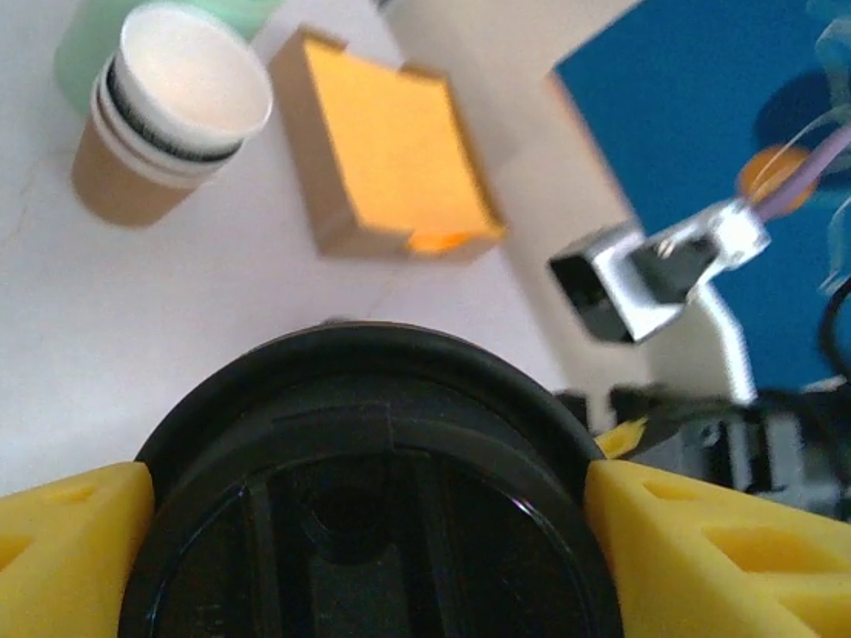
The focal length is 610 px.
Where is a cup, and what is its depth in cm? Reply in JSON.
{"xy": [159, 134], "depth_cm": 31.3}
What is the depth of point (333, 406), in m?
0.085
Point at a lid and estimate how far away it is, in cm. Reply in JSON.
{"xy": [367, 477], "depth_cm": 8.4}
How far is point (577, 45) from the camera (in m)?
0.674
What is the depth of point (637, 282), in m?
0.216
